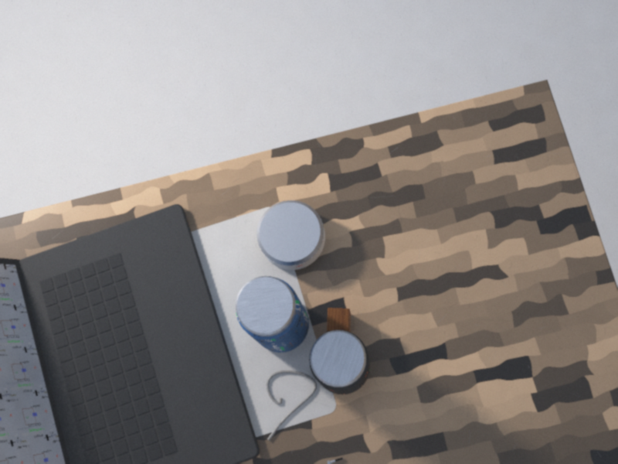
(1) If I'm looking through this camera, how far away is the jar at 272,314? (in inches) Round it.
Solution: 36
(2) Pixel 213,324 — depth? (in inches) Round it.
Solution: 42
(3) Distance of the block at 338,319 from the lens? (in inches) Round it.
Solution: 40
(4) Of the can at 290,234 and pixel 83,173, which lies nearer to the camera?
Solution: can at 290,234
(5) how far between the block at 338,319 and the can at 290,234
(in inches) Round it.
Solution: 5
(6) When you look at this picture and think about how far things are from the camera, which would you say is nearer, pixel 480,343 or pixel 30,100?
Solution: pixel 480,343
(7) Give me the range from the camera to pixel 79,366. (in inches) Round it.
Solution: 42
